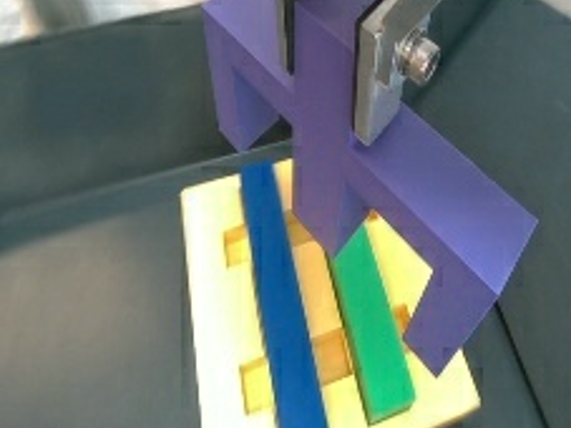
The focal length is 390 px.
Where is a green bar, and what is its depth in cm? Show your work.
Location: (383, 376)
Endpoints: (344, 331), (393, 319)
Size in pixels = sqrt((393 - 344)**2 + (331 - 319)**2) = 50 px
Real size ~ 4.2 cm
Depth = focal length * real size / size in pixels = 390 * 4.2 / 50 = 32.8 cm
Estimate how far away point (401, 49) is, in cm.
11.0
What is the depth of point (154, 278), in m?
0.43
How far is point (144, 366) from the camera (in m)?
0.39
